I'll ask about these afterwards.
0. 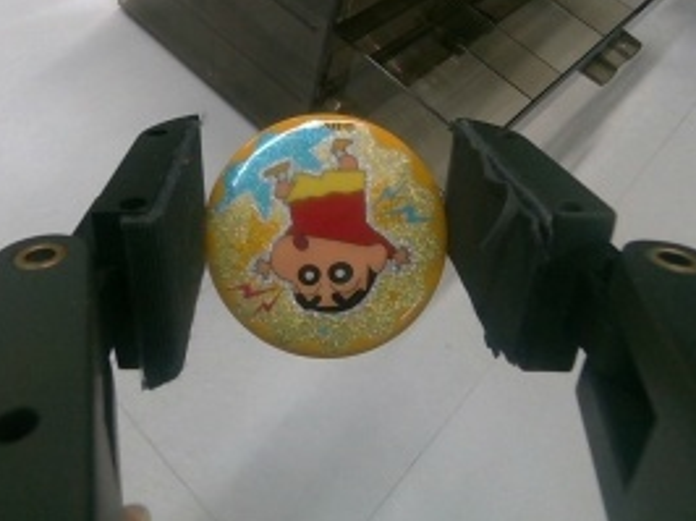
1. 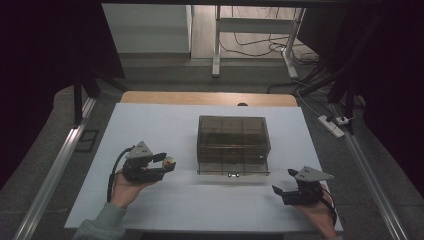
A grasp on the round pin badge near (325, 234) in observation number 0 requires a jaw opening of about 4.1 cm.
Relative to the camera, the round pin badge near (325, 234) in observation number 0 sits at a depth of 9.4 cm.
